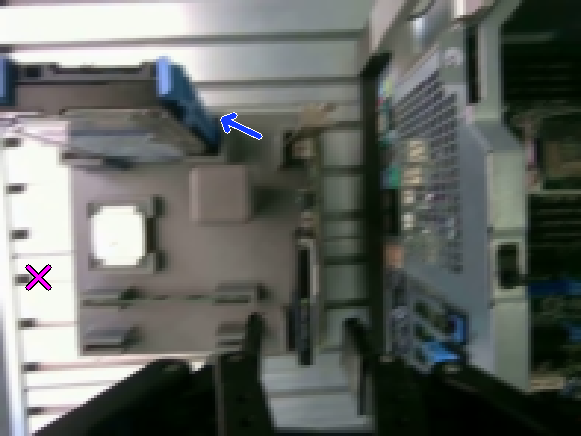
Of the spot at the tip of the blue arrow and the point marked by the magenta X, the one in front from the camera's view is the spot at the tip of the blue arrow.
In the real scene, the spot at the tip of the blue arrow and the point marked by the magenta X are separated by twenty-two centimetres, point to point.
